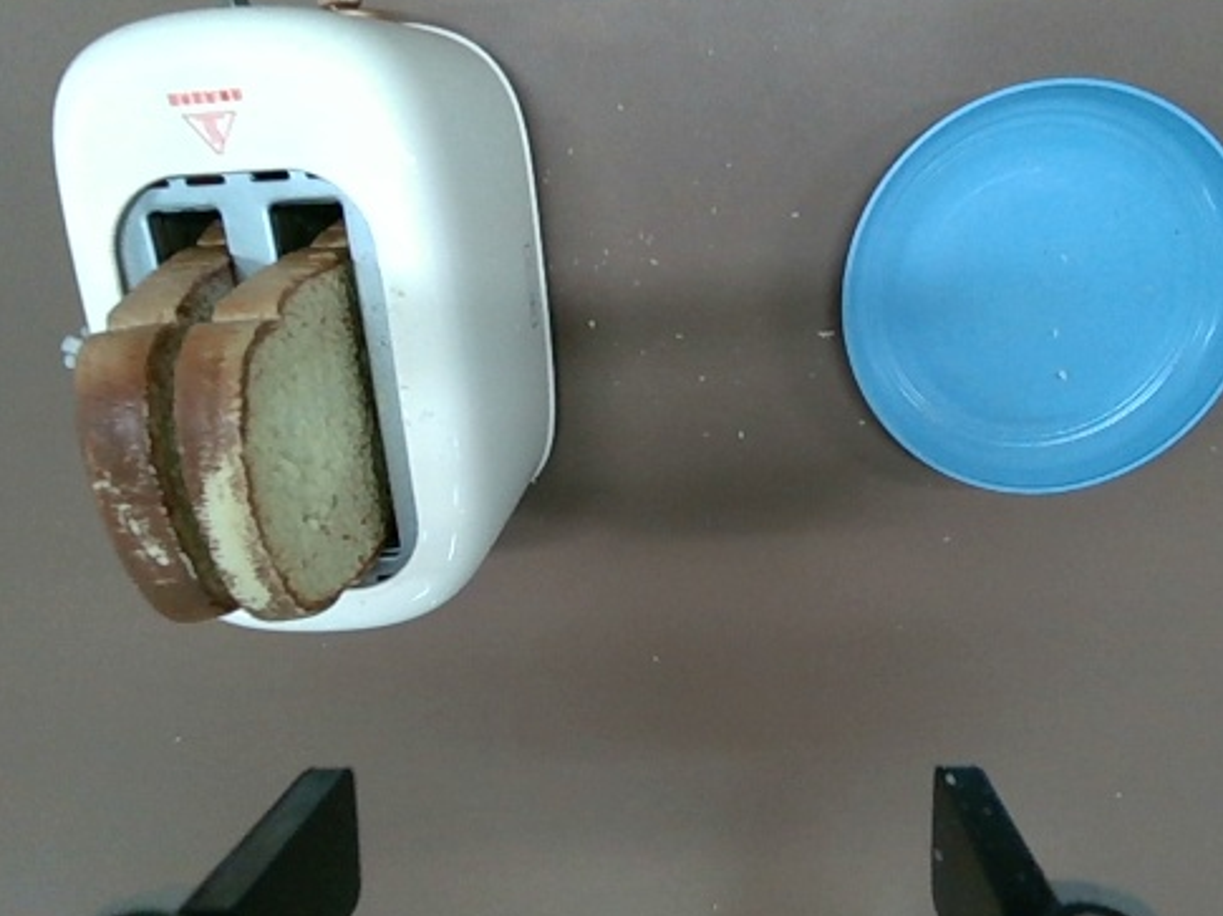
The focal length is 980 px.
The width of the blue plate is 0.20 meters.
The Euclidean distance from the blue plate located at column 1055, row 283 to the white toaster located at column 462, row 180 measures 0.29 meters.
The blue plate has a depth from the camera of 0.48 meters.
